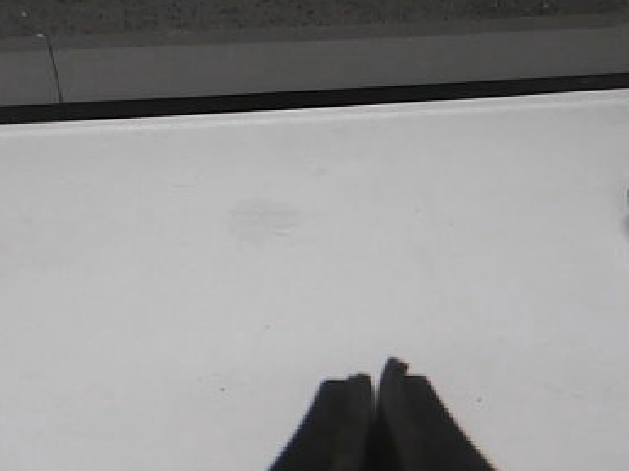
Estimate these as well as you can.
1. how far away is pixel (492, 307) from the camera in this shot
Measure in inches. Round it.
Somewhere near 15 in.
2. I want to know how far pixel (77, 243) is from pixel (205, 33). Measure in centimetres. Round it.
Just about 17 cm.
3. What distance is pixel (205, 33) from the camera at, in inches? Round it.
The camera is 21 in from pixel (205, 33).
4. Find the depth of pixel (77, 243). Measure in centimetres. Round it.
44 cm, roughly.
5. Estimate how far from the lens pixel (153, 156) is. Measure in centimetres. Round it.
51 cm or so.
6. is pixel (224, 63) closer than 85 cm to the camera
yes
